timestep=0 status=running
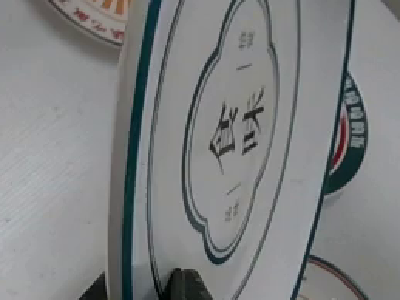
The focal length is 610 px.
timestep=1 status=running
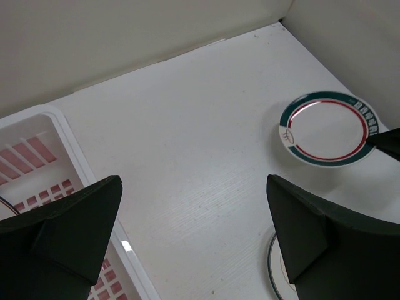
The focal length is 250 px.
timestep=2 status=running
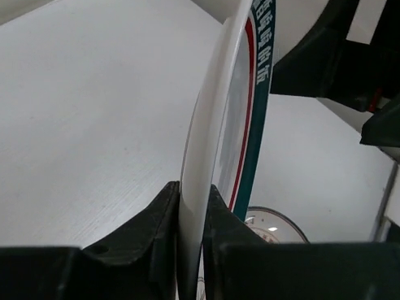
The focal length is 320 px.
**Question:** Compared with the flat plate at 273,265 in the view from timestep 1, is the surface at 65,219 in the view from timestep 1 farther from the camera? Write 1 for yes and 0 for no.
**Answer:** 0

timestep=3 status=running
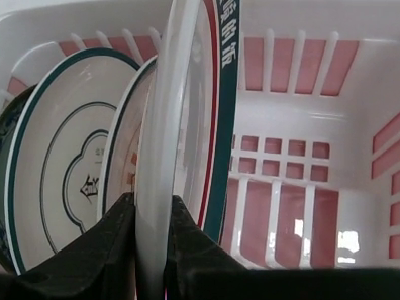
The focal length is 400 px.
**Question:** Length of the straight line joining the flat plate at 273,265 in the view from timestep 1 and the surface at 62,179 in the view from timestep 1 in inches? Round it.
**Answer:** My estimate is 16 inches.

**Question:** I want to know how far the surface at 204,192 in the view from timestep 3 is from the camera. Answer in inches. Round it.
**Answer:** It's roughly 9 inches from the lens.

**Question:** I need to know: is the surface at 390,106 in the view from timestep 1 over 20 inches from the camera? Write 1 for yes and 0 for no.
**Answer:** 1

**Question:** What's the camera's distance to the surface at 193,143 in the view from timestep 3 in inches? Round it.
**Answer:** The surface at 193,143 in the view from timestep 3 sits about 8 inches away.

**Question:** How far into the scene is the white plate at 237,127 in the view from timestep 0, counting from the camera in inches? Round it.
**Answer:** Maybe 7 inches.

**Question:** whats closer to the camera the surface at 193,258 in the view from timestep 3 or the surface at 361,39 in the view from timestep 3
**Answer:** The surface at 193,258 in the view from timestep 3 is closer.

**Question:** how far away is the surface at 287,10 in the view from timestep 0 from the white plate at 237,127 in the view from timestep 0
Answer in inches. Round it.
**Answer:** That's roughly 2 inches.

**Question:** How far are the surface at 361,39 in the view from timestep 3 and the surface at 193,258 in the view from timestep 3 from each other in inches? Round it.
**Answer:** Straight line: 9 inches.

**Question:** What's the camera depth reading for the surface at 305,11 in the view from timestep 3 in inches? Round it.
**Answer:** 9 inches, roughly.

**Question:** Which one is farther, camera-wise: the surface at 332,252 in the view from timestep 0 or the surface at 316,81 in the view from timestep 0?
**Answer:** The surface at 332,252 in the view from timestep 0 is further away.

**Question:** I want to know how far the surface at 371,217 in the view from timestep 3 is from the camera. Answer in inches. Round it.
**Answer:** Estimated at 11 inches.

